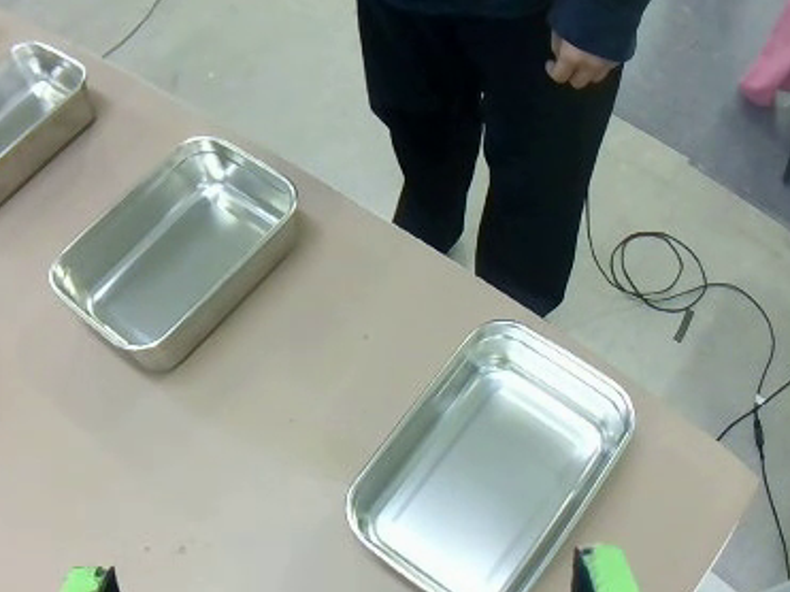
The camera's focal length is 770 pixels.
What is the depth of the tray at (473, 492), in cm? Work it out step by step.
Physical span ≈ 13.7 cm
Edge pixels: (412, 409), (572, 525)
Span in the image = √((572 − 412)² + (525 − 409)²) = 198 px
Depth = focal length × physical span ÷ span in the image = 770 × 13.7 ÷ 198 = 53.3 cm
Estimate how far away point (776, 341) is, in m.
1.507
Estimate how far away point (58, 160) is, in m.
0.687
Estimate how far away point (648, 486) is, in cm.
51.4
